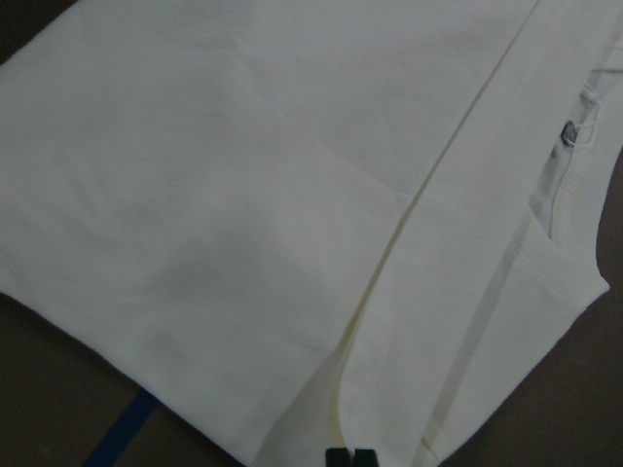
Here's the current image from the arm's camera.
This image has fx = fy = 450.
- camera depth of the spot at [531, 269]: 0.242 meters
- measured depth of the spot at [596, 397]: 0.228 meters
- the spot at [531, 269] distance from the spot at [355, 83]: 0.142 meters
